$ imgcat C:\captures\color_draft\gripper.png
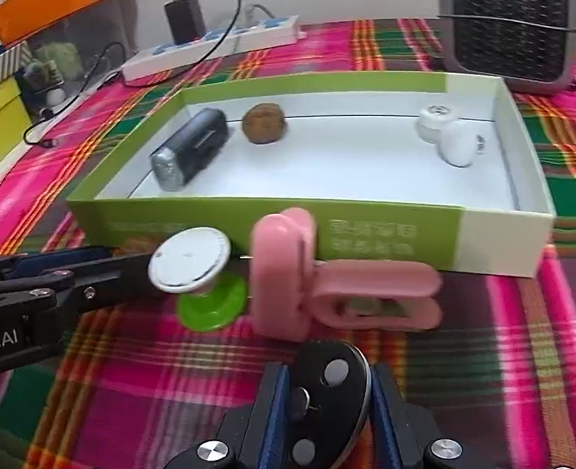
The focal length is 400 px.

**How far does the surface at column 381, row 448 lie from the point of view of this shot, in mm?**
roughly 83 mm

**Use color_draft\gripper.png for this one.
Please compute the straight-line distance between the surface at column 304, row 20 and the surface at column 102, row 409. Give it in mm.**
roughly 625 mm

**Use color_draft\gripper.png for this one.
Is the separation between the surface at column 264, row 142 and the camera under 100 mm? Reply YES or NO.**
NO

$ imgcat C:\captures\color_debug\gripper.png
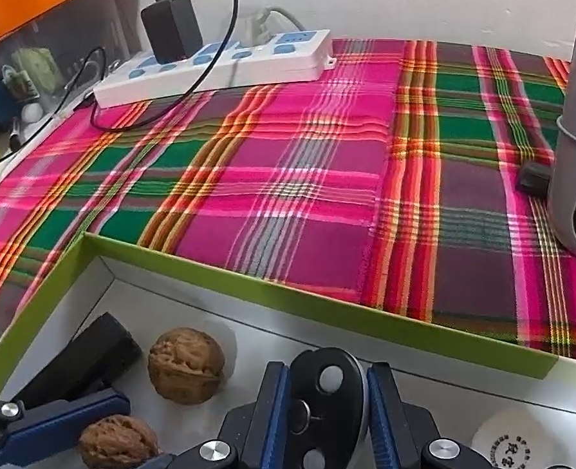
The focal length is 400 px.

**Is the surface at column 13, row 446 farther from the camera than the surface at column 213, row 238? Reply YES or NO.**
NO

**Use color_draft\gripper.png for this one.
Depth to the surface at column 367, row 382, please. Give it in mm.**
roughly 106 mm

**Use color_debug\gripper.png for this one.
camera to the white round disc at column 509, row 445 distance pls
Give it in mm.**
roughly 89 mm

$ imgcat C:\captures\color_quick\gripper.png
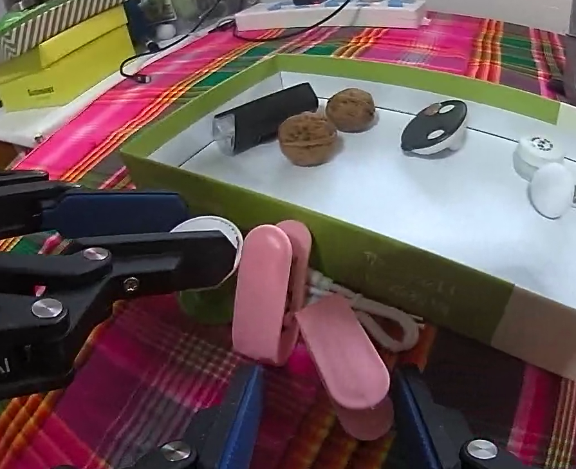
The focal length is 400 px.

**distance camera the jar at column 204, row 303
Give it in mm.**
roughly 158 mm

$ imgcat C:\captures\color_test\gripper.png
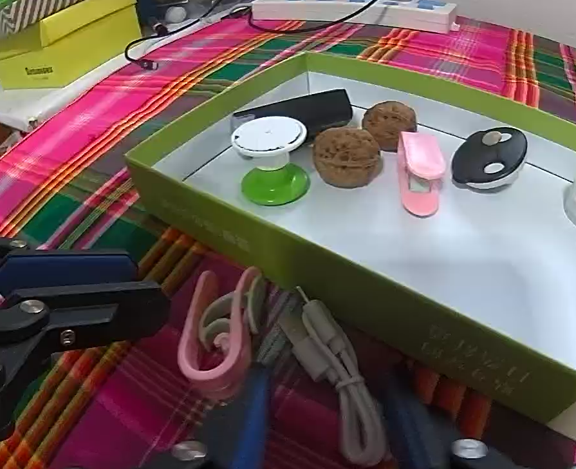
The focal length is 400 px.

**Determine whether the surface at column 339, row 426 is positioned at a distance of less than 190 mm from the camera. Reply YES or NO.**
YES

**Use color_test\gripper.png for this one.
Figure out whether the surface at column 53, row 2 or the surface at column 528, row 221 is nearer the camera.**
the surface at column 528, row 221

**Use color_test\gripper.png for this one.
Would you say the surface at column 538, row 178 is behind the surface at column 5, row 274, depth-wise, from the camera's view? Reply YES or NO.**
YES

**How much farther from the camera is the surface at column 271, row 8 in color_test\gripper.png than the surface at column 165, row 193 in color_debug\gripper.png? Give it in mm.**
212 mm

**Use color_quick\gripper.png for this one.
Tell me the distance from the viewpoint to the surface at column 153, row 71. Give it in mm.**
roughly 441 mm

